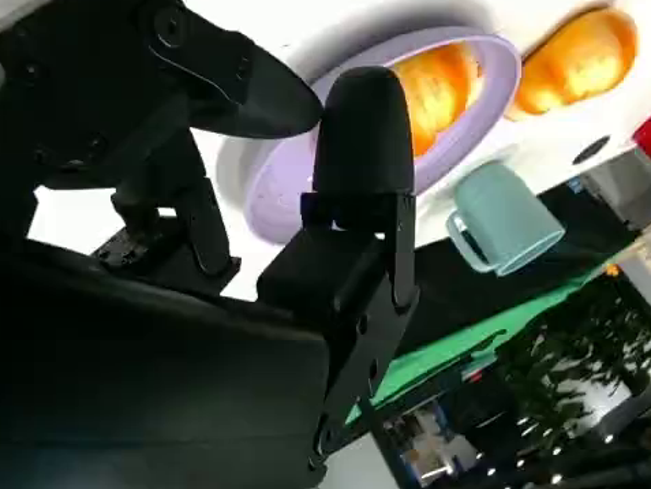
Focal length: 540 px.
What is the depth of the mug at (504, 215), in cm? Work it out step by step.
Real size ≈ 9.3 cm
Edges: (460, 252), (532, 192)
Size in the image = √((532 − 460)² + (252 − 192)²) = 94 px
Distance = focal length × real size / size in the image = 540 × 9.3 / 94 = 53.4 cm
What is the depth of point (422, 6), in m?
0.27
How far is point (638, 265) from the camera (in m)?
2.56
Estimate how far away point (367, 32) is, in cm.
27.0
